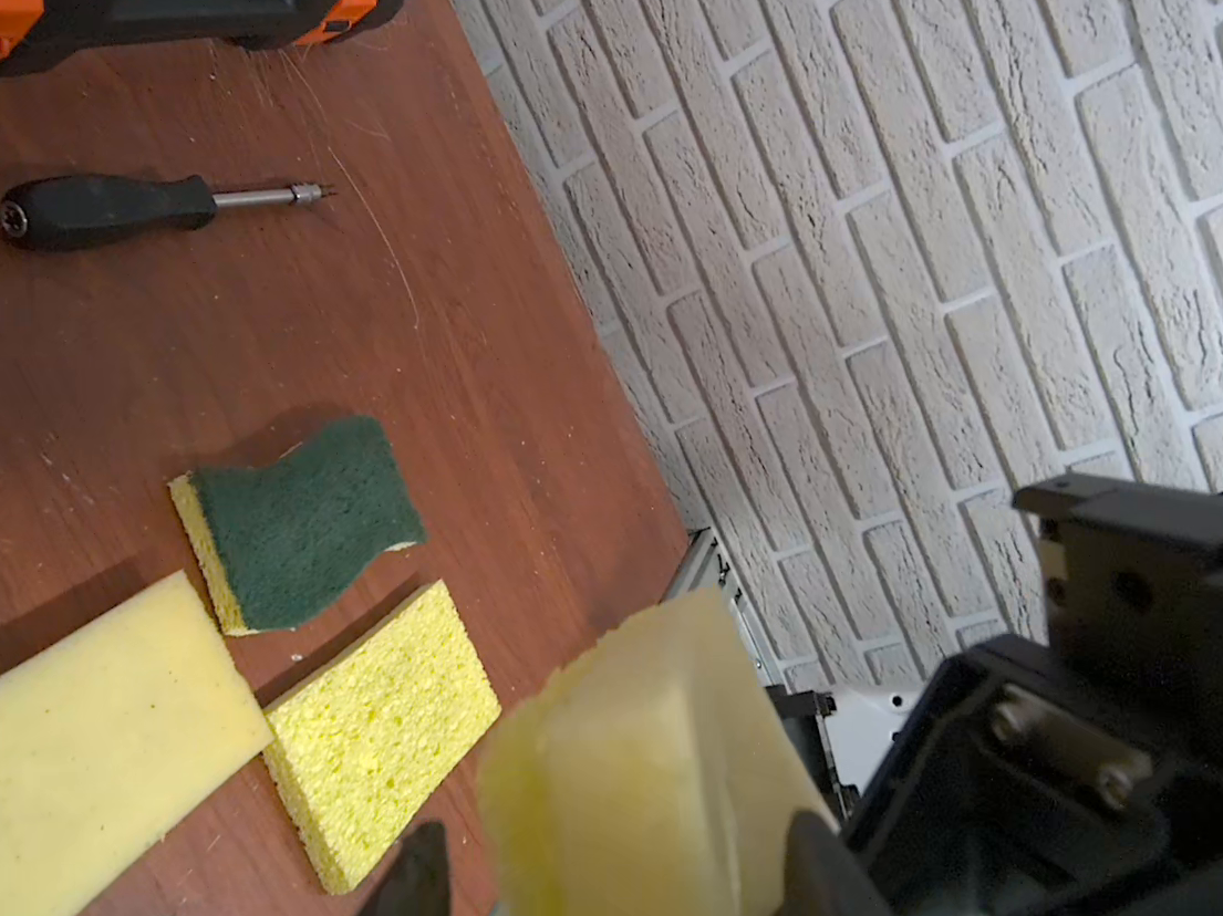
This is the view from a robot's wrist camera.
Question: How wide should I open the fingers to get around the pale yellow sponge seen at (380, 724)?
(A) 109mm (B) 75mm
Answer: B

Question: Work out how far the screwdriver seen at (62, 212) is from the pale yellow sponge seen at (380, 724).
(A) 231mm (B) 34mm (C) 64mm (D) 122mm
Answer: A

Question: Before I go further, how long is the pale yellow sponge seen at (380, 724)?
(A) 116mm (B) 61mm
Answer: A

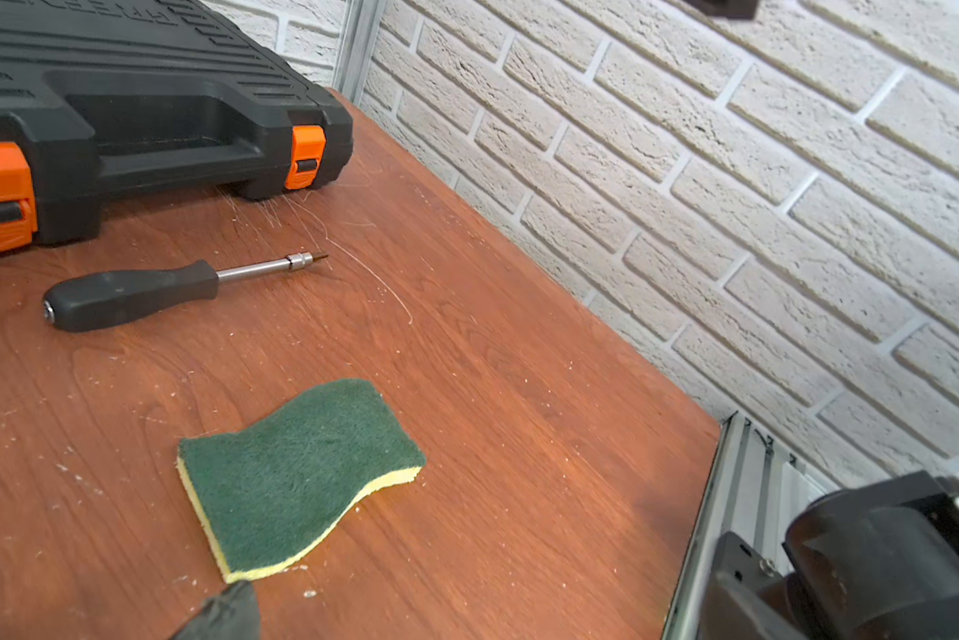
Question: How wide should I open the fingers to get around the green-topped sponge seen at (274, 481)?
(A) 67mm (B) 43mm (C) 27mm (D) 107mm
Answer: A

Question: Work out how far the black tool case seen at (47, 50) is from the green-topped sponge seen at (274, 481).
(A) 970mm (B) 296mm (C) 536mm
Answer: B

